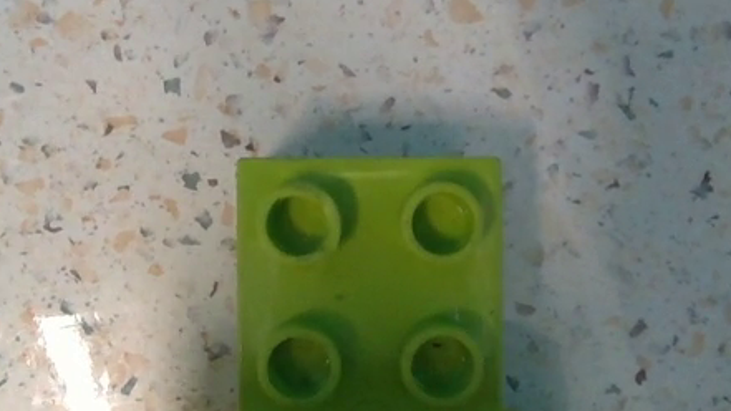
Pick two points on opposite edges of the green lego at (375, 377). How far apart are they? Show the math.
Physical size: about 3.1 cm
Endpoints: (241, 377), (501, 377)
Size in pixels = 501 - 241 = 260 px
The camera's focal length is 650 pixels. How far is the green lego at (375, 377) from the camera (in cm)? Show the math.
Distance from the camera = focal length * physical size / size in pixels = 650 * 3.1 / 260 = 7.8 cm
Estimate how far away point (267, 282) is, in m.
0.077
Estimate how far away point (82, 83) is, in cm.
9.4
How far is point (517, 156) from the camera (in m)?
0.095
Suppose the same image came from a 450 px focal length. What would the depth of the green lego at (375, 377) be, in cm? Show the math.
Distance from the camera = focal length * physical size / size in pixels = 450 * 3.1 / 260 = 5.4 cm
